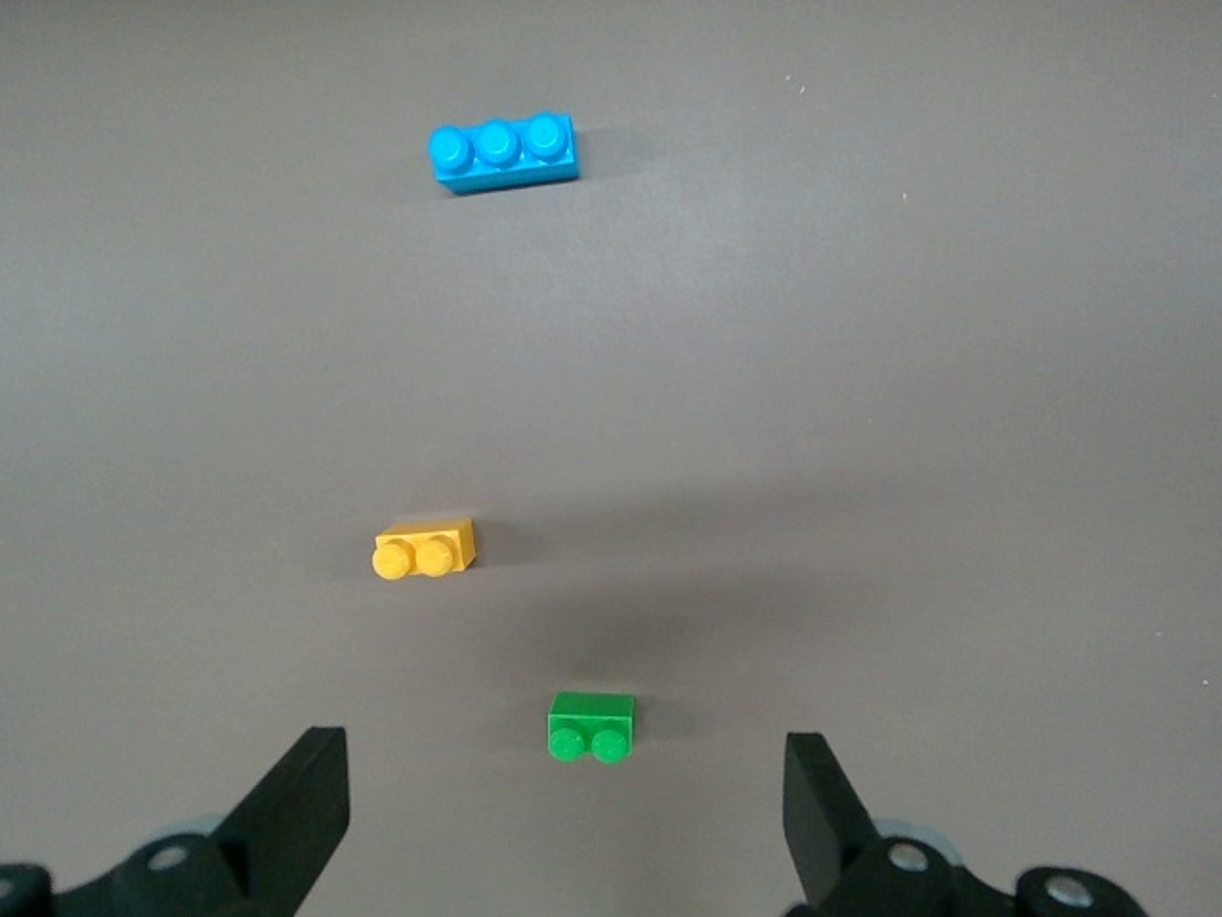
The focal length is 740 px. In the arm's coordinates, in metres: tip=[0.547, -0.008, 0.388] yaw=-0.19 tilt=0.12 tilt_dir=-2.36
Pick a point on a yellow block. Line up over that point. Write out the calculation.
Yellow block: pixel (417, 549)
Spot straight below the gripper: (638, 451)
Offset right in the picture: about -0.158 m
Offset up in the picture: about -0.061 m
Picture right, in the arm's axes = (cos(yaw), sin(yaw)) = (cos(-0.19), sin(-0.19)) = (0.982, -0.189)
Picture up, in the arm's axes = (-sin(yaw), cos(yaw)) = (0.189, 0.982)
Move = offset right * picture right + offset up * picture up = -0.158 * (0.982, -0.189) + (-0.061) * (0.189, 0.982) = (-0.167, -0.030) m
Goal = tip + move = (0.547, -0.008) + (-0.167, -0.030) = (0.380, -0.038) m
Distance to move = sqrt((-0.167)^2 + (-0.030)^2) = 0.170 m
Lined up already (within 0.02 m)? 0.170 >= 0.02, so no
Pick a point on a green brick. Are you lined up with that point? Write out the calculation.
Green brick: pixel (592, 725)
Spot straight below the gripper: (638, 451)
Offset right in the picture: about -0.035 m
Offset up in the picture: about -0.197 m
Picture right, in the arm's axes = (cos(yaw), sin(yaw)) = (cos(-0.19), sin(-0.19)) = (0.982, -0.189)
Picture up, in the arm's axes = (-sin(yaw), cos(yaw)) = (0.189, 0.982)
Move = offset right * picture right + offset up * picture up = -0.035 * (0.982, -0.189) + (-0.197) * (0.189, 0.982) = (-0.072, -0.187) m
Goal = tip + move = (0.547, -0.008) + (-0.072, -0.187) = (0.475, -0.195) m
Distance to move = sqrt((-0.072)^2 + (-0.187)^2) = 0.200 m
Lined up (within 0.02 m)? 0.200 >= 0.02, so no
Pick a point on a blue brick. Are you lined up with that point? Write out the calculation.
Blue brick: pixel (499, 153)
Spot straight below the gripper: (638, 451)
Offset right in the picture: about -0.085 m
Offset up in the picture: about 0.204 m
Picture right, in the arm's axes = (cos(yaw), sin(yaw)) = (cos(-0.19), sin(-0.19)) = (0.982, -0.189)
Picture up, in the arm's axes = (-sin(yaw), cos(yaw)) = (0.189, 0.982)
Move = offset right * picture right + offset up * picture up = -0.085 * (0.982, -0.189) + 0.204 * (0.189, 0.982) = (-0.045, 0.216) m
Goal = tip + move = (0.547, -0.008) + (-0.045, 0.216) = (0.502, 0.208) m
Distance to move = sqrt((-0.045)^2 + 0.216^2) = 0.221 m
Lined up (within 0.02 m)? 0.221 >= 0.02, so no
